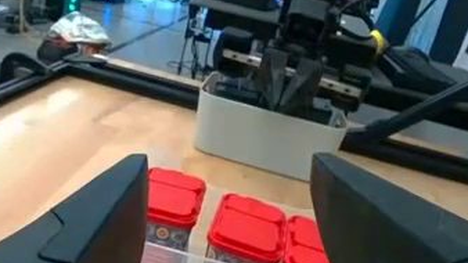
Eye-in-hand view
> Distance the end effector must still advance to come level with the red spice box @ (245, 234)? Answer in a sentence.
The red spice box @ (245, 234) lies ahead of the gripper tips, along the gripper axis, by 14.4 cm.
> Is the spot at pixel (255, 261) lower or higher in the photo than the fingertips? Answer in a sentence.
In the photo, the spot at pixel (255, 261) appears lower than the fingertips.
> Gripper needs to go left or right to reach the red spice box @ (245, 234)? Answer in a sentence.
From the hand's current position, the red spice box @ (245, 234) is to the right.
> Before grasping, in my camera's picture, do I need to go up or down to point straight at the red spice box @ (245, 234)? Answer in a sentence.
To be aimed dead at the red spice box @ (245, 234), I should move in my camera view down.
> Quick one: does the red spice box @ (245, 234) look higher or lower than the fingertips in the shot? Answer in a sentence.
The red spice box @ (245, 234) is lower in the shot.
